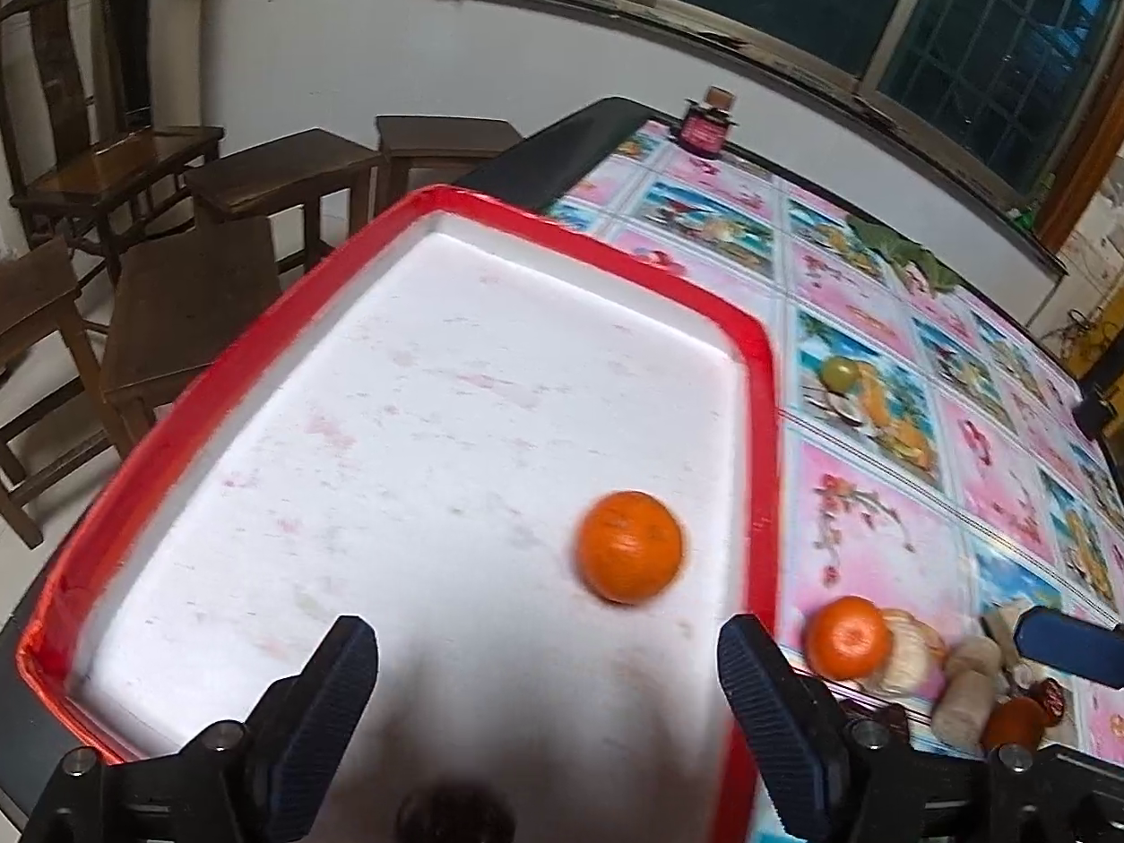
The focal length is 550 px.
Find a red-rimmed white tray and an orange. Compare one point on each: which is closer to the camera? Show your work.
Red-rimmed white tray: pixel (763, 391), depth ~ 25.9 cm
Orange: pixel (630, 546), depth ~ 16.7 cm
Depths: 16.7 < 25.9
Closer to the camera: orange
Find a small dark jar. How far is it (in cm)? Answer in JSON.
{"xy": [706, 123], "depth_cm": 53.8}
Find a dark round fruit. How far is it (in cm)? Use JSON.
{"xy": [455, 828], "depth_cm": 13.0}
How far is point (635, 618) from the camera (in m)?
0.185
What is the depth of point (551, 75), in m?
1.157
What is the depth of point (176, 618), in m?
0.140
